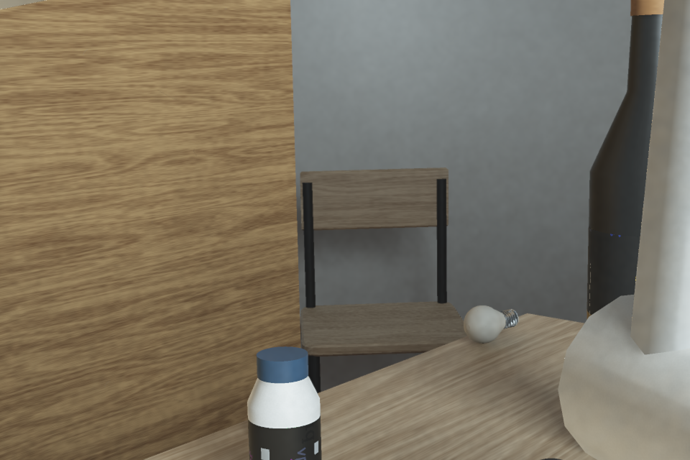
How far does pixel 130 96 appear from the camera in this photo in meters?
1.041

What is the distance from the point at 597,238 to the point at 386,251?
9.263 feet

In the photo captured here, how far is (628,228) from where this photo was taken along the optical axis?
61.5 centimetres

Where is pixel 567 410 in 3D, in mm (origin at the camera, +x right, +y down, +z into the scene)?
(97, 78, 435)

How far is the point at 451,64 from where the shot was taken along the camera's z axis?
336.3cm

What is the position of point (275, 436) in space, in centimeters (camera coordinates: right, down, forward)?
(-4.0, 11.8, 56.9)

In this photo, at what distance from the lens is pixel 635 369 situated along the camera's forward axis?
39.5 cm

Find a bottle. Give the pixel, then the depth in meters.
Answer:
(284, 407), 0.568 meters

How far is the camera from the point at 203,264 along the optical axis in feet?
3.734

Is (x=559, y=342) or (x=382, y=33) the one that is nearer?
(x=559, y=342)

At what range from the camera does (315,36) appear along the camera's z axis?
3323mm

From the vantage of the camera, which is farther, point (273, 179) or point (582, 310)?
point (582, 310)

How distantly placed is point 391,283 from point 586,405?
3063 mm

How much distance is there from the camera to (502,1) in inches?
131.41

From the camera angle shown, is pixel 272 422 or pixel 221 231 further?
pixel 221 231

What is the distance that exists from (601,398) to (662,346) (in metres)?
0.036

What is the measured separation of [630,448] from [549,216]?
3135mm

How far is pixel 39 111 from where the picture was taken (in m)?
0.963
